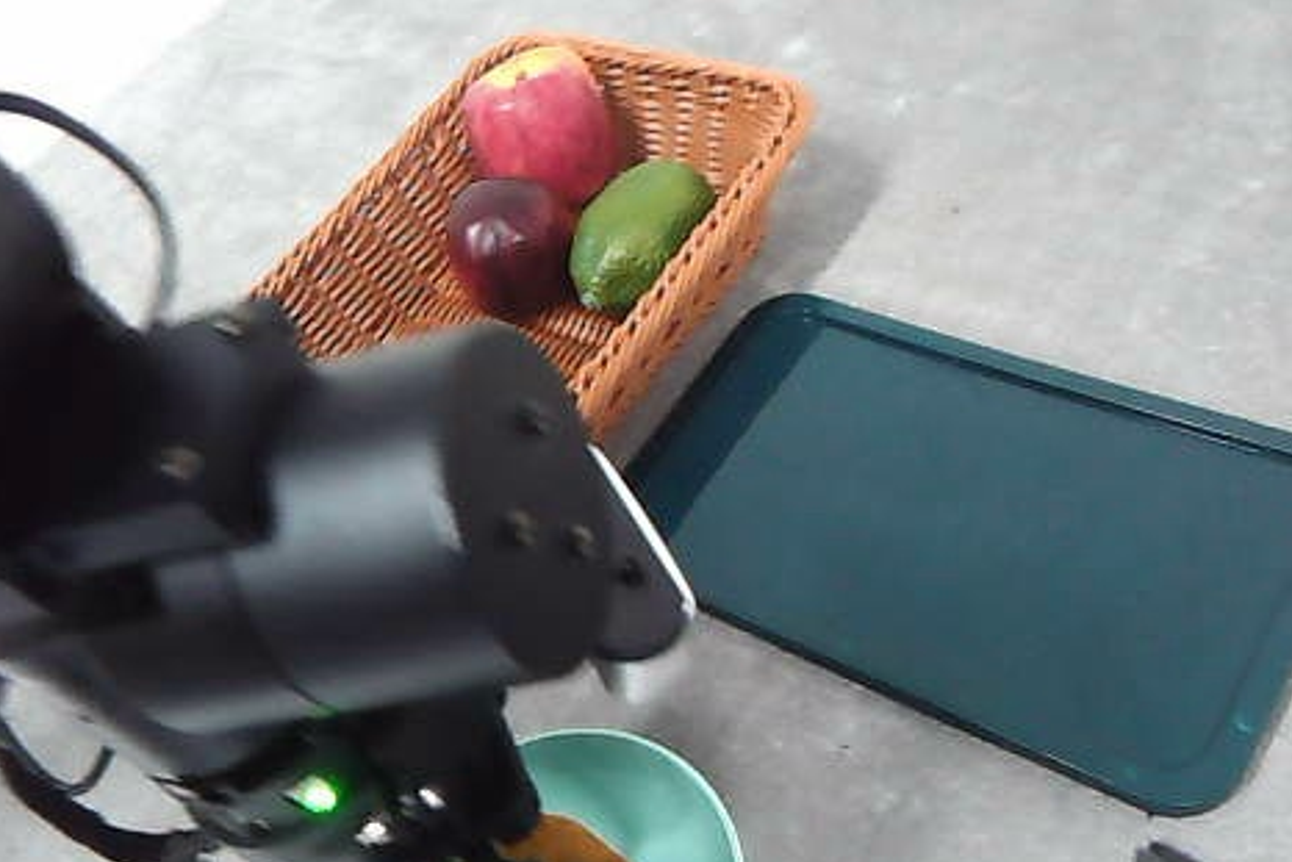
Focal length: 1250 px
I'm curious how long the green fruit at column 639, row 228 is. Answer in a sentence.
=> The length of the green fruit at column 639, row 228 is about 3.0 in.
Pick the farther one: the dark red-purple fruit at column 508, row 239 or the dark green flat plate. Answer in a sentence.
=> Comparing the dark red-purple fruit at column 508, row 239 with the dark green flat plate, the object at greater depth is the dark red-purple fruit.
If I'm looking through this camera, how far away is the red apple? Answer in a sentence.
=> The image puts the red apple at a depth of 22.8 in.
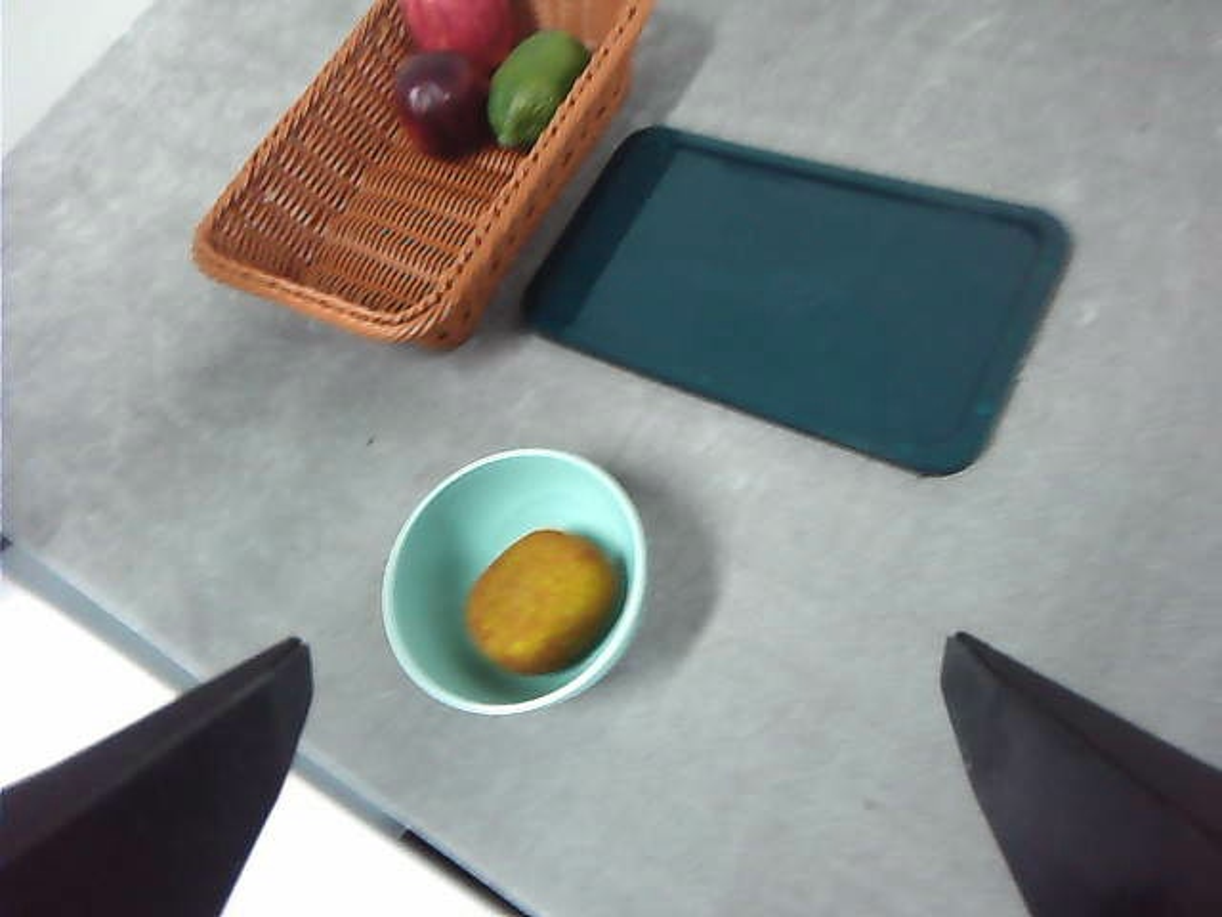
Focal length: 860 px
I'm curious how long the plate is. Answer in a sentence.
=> The length of the plate is about 10.6 in.
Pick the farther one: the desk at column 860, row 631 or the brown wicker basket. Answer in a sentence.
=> Comparing the desk with the brown wicker basket, the object at greater depth is the brown wicker basket.
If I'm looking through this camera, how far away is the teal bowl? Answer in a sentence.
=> The image puts the teal bowl at a depth of 16.1 in.
